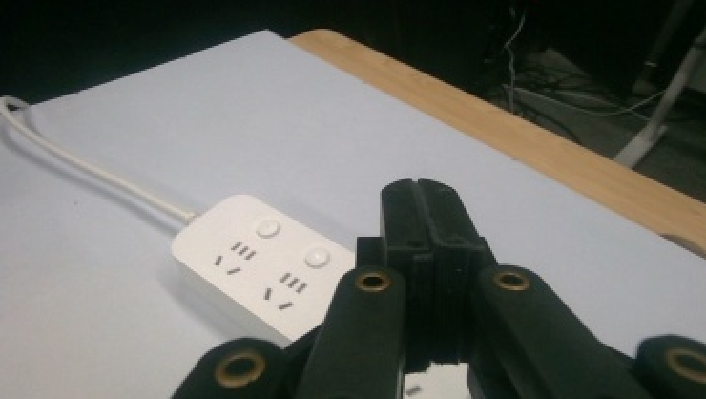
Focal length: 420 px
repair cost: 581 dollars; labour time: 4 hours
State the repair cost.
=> 581 dollars
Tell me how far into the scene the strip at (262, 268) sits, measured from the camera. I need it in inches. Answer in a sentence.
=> Along the camera's viewing axis, the strip at (262, 268) is 10.4 inches out.
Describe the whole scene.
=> A black gripper with its jaws closed reaches over a table with a wooden edge and a pale covering. A white power strip lies on the table, with its cord running off to the left. The background is dark, with some loose cables on the floor at the upper right.
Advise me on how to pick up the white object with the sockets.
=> Grip it firmly by the sides of its casing rather than pulling on its cord.
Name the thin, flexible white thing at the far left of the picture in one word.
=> Cable
